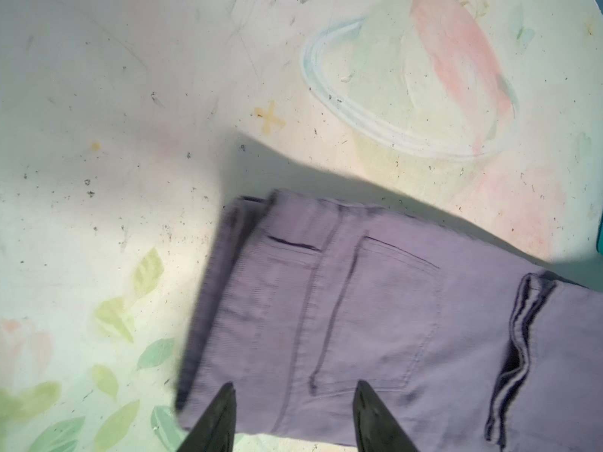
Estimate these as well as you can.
Pixel column 43, row 17: less than 9 cm from camera?
Nope.
Looking at this photo, is pixel column 571, row 27 or pixel column 417, row 299 farther from where the picture was taken?
Pixel column 571, row 27.
Measure how much further back pixel column 447, row 265 is relative to pixel column 285, row 145.
~4.9 cm.
